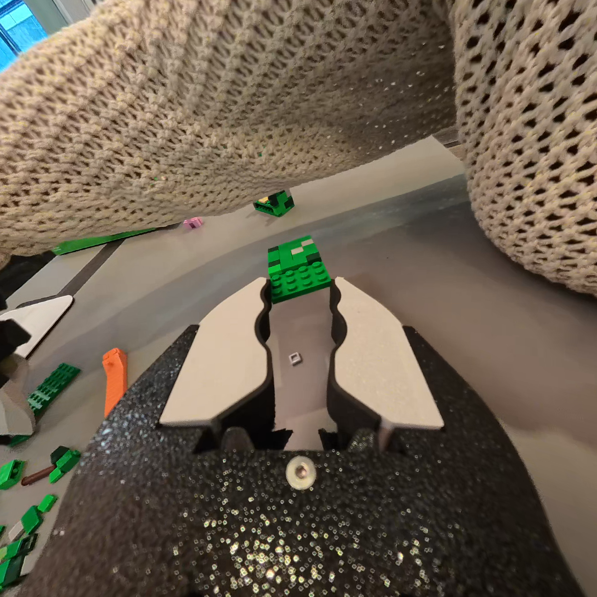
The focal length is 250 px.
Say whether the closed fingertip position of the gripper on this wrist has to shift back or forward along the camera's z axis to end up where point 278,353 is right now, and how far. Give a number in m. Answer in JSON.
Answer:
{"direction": "forward", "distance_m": 0.055}

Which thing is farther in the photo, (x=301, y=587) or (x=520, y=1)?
(x=520, y=1)

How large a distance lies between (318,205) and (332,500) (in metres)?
0.34

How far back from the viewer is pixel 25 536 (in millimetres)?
159

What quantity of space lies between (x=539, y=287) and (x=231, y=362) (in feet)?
0.69

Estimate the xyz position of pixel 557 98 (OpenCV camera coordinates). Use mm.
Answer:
(103, -80, 100)

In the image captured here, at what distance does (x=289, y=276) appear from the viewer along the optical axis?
13.9 cm

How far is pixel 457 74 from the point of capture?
5.27 inches

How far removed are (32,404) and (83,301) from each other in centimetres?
16.2

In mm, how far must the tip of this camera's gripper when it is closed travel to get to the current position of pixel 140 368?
187

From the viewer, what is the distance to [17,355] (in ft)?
0.73

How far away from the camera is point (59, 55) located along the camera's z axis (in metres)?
0.15

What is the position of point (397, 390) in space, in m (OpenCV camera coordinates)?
(0.028, 0.026, 0.070)

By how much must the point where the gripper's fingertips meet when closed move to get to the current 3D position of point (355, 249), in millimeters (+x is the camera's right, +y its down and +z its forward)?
(58, -42, 114)

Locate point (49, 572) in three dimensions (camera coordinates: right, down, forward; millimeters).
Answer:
(-40, 44, 41)

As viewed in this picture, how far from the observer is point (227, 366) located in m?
0.08

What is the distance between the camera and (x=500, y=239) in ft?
0.54

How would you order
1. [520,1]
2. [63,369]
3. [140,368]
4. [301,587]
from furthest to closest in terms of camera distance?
1. [63,369]
2. [140,368]
3. [520,1]
4. [301,587]

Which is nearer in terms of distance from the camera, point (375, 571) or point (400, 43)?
point (375, 571)

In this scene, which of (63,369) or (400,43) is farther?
(63,369)

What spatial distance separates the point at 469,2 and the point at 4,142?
0.25 meters

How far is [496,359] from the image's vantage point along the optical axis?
0.489ft

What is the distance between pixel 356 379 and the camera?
7.3 cm

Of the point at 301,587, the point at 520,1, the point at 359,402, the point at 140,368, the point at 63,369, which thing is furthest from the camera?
the point at 63,369

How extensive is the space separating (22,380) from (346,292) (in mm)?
288

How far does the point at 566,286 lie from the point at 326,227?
0.694 feet

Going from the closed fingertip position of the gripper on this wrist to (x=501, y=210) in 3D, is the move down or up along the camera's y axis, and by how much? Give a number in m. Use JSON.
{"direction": "up", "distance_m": 0.043}
